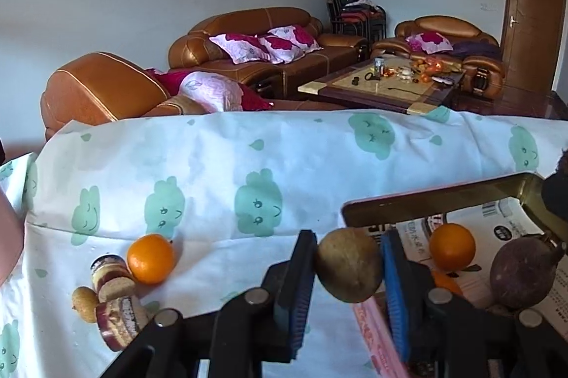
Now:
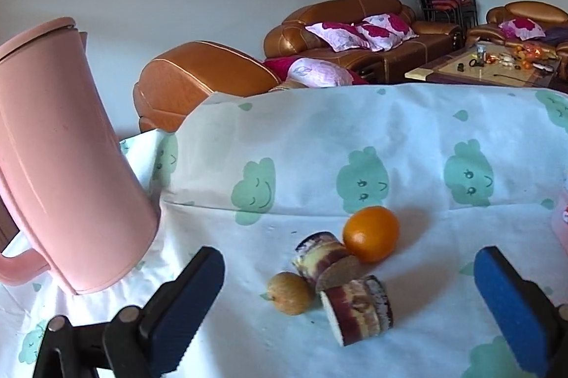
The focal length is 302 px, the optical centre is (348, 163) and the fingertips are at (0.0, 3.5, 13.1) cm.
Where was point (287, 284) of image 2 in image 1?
[81, 296]
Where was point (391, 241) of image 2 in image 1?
[165, 267]
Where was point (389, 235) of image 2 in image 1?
[163, 260]
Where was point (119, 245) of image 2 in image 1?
out of view
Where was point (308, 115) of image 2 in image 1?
[130, 145]
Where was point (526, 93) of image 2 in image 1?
[339, 118]
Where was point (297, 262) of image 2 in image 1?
[91, 279]
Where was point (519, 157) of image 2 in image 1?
[316, 185]
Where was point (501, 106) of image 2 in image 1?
[302, 133]
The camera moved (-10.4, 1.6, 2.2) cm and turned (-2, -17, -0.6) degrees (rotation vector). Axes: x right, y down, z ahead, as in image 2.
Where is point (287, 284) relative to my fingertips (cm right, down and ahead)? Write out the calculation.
Match in image 1: (81, 296)
Lens distortion: too large to triangulate
Depth ≈ 16.0 cm
Right of the camera ≈ -3.5 cm
Down from the camera ≈ 6.9 cm
Offset = (right, down, depth) - fingertips = (-3.5, 6.9, 16.0) - (0.0, 3.5, 13.1) = (-3.5, 3.4, 2.9) cm
Would the fingertips close on that exact spot? no
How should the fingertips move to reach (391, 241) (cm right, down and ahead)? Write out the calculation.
Match in image 1: (165, 267)
Lens distortion: too large to triangulate
Depth ≈ 19.0 cm
Right of the camera ≈ 2.8 cm
Down from the camera ≈ 5.1 cm
Offset = (right, down, depth) - fingertips = (2.8, 5.1, 19.0) - (0.0, 3.5, 13.1) = (2.8, 1.6, 5.9) cm
Would the fingertips close on that exact spot? no
